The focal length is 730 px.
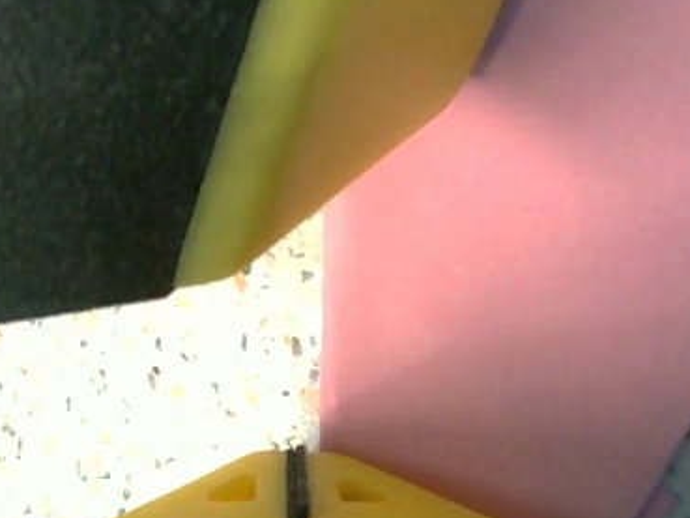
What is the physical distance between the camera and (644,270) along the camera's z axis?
0.242 ft

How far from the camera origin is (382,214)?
0.088 meters

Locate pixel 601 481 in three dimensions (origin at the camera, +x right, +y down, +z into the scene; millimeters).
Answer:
(26, 23, 77)

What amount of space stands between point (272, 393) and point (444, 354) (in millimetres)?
27

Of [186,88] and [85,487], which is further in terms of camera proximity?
[85,487]

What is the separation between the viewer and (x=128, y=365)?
115 mm

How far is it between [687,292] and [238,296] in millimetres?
56

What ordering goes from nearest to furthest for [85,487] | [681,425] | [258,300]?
1. [681,425]
2. [258,300]
3. [85,487]

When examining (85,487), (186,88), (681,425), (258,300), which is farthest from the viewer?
(85,487)

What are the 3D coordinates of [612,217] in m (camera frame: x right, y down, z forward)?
(0.026, -0.004, 0.075)

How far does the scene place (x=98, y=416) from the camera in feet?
0.393

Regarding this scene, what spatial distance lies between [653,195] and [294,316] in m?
0.046

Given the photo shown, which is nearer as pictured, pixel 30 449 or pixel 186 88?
pixel 186 88

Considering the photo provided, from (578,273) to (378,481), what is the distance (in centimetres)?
3.1

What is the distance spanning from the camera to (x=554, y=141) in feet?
0.252

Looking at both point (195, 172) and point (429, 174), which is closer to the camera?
point (195, 172)

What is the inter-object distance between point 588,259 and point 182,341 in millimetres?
60

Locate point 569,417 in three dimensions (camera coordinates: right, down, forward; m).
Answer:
(0.023, 0.016, 0.078)

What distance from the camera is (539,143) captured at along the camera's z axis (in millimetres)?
78

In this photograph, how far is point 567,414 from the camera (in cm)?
7.9

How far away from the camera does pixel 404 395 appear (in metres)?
0.088

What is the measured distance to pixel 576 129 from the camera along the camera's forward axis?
0.247 feet

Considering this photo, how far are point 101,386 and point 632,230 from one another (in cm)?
8.5
